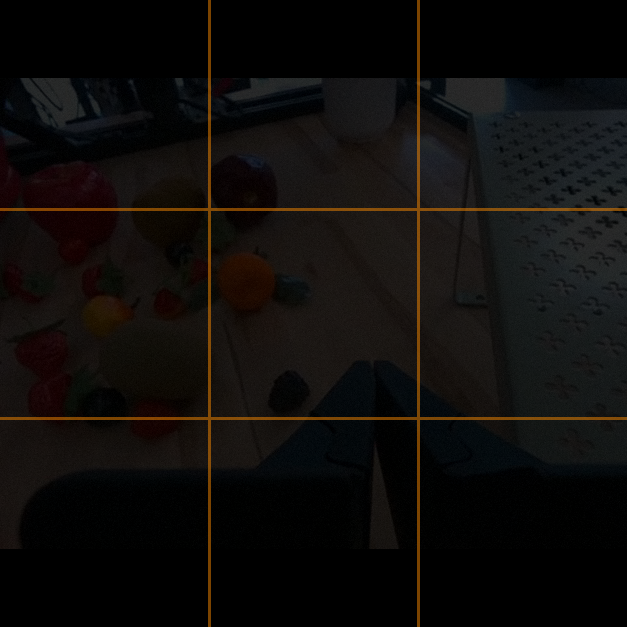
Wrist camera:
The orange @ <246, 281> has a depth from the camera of 32.0 cm.
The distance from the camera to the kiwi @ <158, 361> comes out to 26.5 cm.
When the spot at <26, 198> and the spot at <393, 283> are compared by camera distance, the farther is the spot at <26, 198>.
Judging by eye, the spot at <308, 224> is 42.4 cm from the camera.
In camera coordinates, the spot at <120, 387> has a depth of 26.8 cm.
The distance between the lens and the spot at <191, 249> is 39.3 cm.
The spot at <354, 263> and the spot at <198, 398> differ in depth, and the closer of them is the spot at <198, 398>.
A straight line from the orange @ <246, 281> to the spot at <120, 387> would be 11.0 cm long.
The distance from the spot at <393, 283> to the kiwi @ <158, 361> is 18.6 cm.
